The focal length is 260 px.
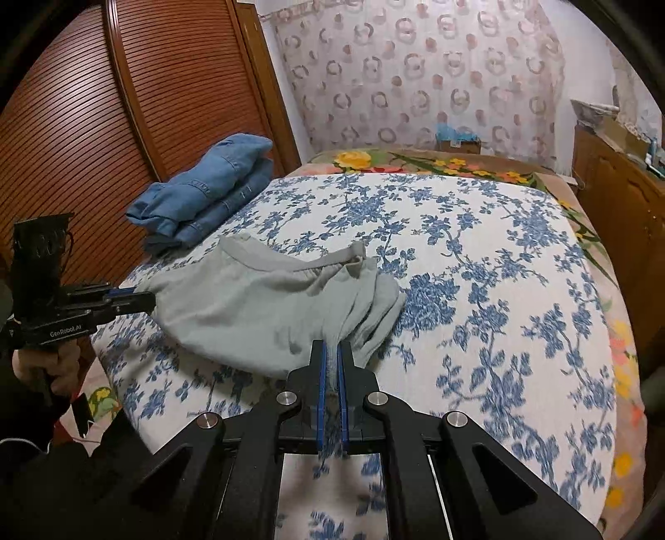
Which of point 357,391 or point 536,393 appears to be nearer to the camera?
point 357,391

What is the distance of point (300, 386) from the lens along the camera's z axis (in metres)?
0.094

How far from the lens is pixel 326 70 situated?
1643 mm

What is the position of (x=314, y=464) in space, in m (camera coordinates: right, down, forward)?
(-0.008, 0.114, 0.145)

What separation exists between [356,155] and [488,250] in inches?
52.59

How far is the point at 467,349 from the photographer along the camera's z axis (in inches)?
6.75

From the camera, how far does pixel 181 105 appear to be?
0.757 meters

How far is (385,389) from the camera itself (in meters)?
0.169

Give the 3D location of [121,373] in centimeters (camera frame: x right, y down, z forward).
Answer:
(-24.9, 10.1, 23.5)

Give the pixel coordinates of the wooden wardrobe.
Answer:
(104, 104)

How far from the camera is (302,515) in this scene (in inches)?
4.73

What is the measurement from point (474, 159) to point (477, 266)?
1.313m

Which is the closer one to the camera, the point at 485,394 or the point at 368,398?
the point at 368,398

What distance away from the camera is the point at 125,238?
2.364 ft

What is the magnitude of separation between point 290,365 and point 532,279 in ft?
0.745

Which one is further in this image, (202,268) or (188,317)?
(202,268)

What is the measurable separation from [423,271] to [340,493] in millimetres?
197

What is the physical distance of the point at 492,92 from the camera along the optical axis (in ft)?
4.035
